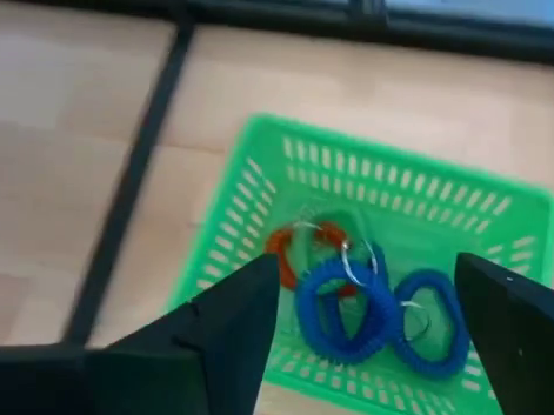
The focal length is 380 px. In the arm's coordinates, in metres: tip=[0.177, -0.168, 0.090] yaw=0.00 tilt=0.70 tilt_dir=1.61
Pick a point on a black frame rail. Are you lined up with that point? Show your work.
Black frame rail: pixel (359, 19)
Going straight down, the gripper lands at: (360, 304)
Gap right in the picture: about 0.001 m
Gap up in the picture: about 0.184 m
Picture right, in the arm's axes = (cos(yaw), sin(yaw)) = (cos(0.00), sin(0.00)) = (1.000, 0.000)
Picture up, in the arm's axes = (-sin(yaw), cos(yaw)) = (0.000, 1.000)
Move = gap right * picture right + gap up * picture up = 0.001 * (1.000, 0.000) + 0.184 * (0.000, 1.000) = (0.001, 0.184) m
Target = tip + move = (0.177, -0.168) + (0.001, 0.184) = (0.178, 0.016) m
Distance to move = sqrt(0.001^2 + 0.184^2) = 0.184 m
Lined up (within 0.02 m)? 0.184 >= 0.02, so no
